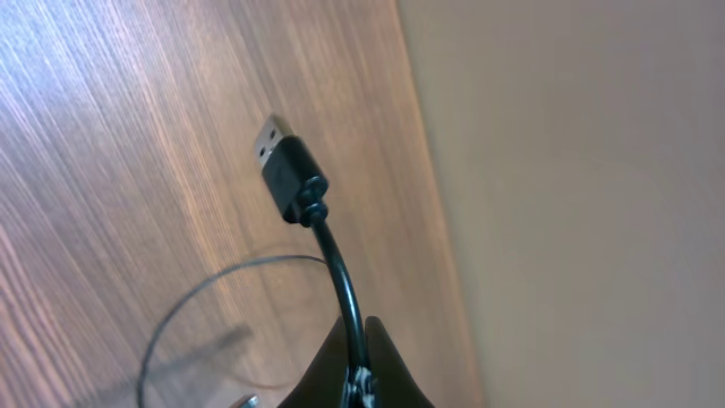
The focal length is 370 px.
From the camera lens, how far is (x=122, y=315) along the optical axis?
0.323m

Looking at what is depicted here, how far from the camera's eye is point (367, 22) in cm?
51.0

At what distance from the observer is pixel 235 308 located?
0.390m

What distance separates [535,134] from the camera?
18.85 inches

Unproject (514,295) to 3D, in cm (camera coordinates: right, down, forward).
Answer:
(24.6, 14.7, 59.5)

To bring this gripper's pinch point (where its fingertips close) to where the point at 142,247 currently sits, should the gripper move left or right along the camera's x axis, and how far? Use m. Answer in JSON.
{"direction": "left", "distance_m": 0.200}

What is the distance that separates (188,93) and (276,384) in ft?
1.087

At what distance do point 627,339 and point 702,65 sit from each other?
348mm

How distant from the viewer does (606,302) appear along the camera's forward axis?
492mm

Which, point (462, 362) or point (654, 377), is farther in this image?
point (462, 362)

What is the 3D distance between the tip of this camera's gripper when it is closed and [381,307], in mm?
452

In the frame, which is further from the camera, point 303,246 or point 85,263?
point 303,246

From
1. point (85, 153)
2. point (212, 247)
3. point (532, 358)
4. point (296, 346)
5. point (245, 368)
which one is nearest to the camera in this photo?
point (85, 153)

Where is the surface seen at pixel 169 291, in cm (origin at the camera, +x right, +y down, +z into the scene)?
(-18.5, 8.2, 34.7)

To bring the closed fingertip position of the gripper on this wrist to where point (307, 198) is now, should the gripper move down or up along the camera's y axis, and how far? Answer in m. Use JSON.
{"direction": "up", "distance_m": 0.035}

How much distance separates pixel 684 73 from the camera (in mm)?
356

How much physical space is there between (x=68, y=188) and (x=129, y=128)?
70 mm

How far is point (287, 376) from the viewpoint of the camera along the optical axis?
0.432 m

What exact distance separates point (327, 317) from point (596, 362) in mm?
403

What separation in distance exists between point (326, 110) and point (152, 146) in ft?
0.681

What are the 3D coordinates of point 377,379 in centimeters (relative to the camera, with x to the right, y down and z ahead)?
(0.2, 3.0, 6.2)

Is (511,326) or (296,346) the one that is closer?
(296,346)

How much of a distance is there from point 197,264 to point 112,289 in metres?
0.073

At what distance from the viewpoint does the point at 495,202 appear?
0.558 metres

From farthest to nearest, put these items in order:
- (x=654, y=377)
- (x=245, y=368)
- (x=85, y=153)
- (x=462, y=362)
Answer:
1. (x=462, y=362)
2. (x=654, y=377)
3. (x=245, y=368)
4. (x=85, y=153)

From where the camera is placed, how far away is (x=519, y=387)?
65.9 centimetres

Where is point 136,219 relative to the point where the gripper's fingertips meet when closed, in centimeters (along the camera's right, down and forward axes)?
(-20.4, -2.1, 23.4)
